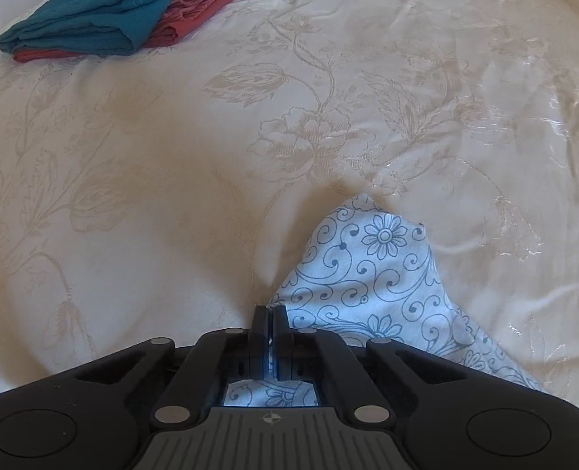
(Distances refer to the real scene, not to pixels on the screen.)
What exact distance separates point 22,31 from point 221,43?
0.995ft

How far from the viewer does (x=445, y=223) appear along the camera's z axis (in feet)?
0.580

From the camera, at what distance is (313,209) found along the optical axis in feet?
0.599

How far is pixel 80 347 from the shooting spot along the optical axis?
15.4cm

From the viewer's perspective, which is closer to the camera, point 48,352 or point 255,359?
point 255,359

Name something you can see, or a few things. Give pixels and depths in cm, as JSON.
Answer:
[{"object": "teal garment", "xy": [124, 8], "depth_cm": 25.4}, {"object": "bed", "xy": [137, 161], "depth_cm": 20.4}, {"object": "pants", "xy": [364, 279], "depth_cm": 14.5}]

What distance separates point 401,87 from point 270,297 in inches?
7.23

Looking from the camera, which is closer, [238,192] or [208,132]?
[238,192]

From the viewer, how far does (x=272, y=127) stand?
0.688ft

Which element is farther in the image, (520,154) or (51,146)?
(51,146)

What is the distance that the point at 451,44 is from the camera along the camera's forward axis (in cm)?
26.6

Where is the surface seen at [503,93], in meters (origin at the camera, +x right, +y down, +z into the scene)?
(0.188, -0.122, 0.232)

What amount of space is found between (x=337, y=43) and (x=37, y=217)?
0.917 feet

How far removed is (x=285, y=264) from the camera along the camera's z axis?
0.170m

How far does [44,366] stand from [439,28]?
0.441 metres

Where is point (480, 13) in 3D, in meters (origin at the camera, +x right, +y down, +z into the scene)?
(0.248, -0.281, 0.311)

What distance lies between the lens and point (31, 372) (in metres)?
0.145

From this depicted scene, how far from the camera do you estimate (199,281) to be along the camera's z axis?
168 mm
